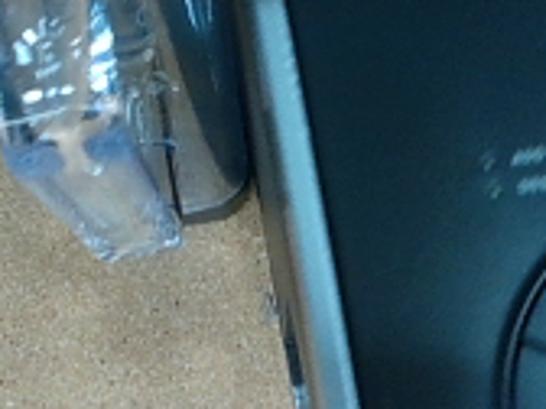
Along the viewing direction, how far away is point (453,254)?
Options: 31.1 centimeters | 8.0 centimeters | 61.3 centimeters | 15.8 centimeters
15.8 centimeters
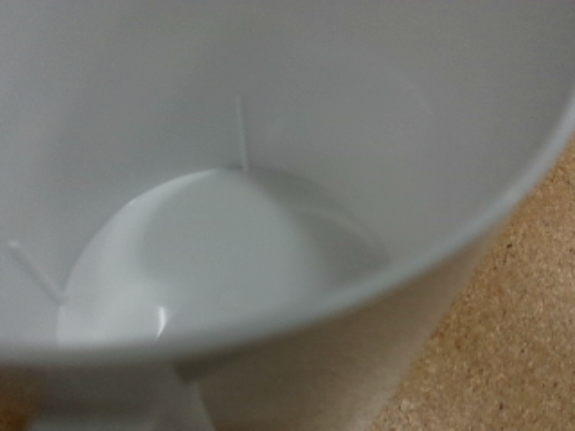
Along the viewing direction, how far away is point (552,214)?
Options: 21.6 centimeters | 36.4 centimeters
21.6 centimeters
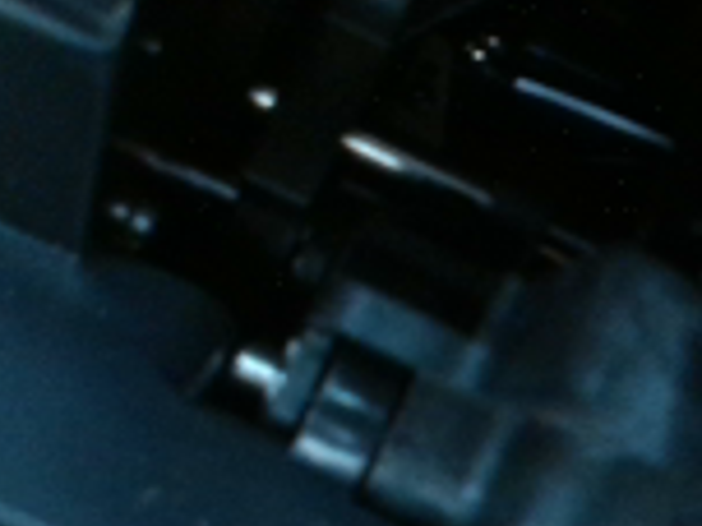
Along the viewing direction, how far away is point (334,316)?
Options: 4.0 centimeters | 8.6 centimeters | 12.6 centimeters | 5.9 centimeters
8.6 centimeters
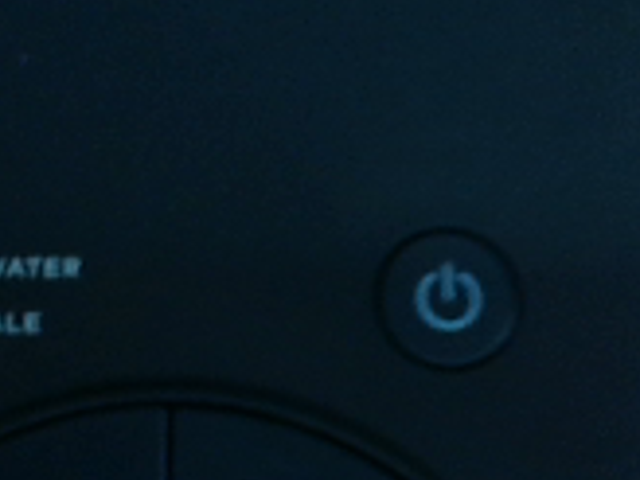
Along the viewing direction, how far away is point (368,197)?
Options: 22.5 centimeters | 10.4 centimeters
10.4 centimeters
